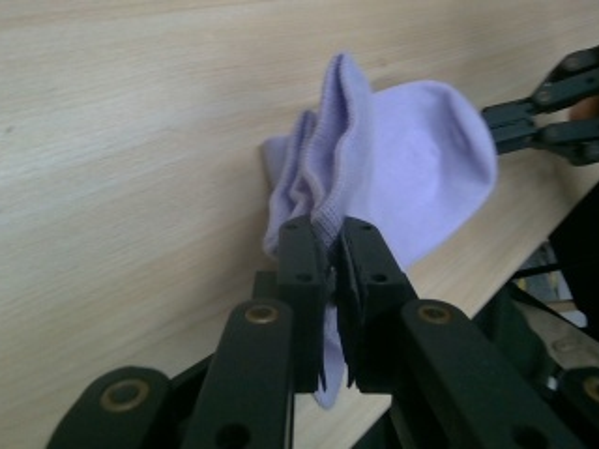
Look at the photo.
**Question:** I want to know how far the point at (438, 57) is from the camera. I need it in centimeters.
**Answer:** 25.3 cm

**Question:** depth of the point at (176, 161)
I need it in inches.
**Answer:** 5.8 in

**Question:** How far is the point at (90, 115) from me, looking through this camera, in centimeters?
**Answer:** 13.2 cm

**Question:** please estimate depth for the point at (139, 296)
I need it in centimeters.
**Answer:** 13.5 cm

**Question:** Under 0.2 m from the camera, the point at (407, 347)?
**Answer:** yes

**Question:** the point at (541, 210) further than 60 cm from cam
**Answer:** no

